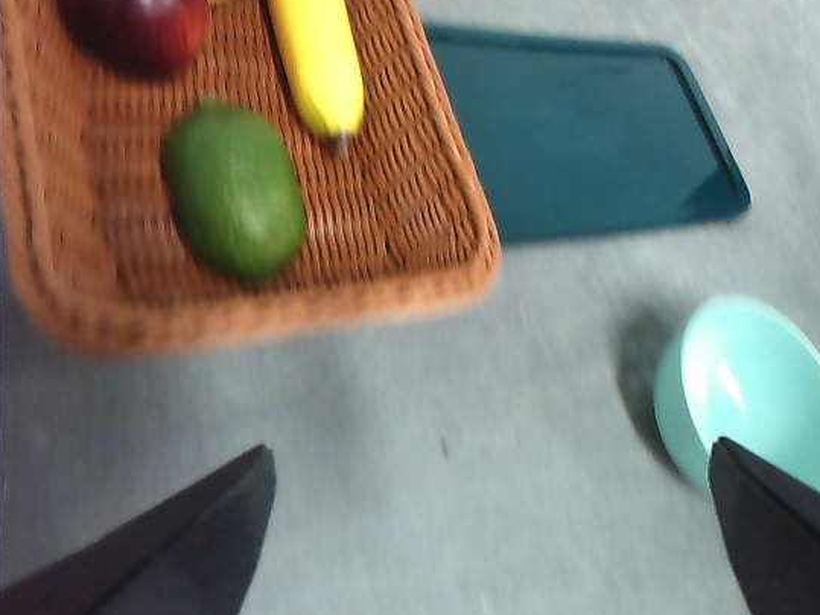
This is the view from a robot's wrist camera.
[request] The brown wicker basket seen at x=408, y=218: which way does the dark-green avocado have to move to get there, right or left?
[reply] Right.
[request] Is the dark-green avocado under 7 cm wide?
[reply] Yes.
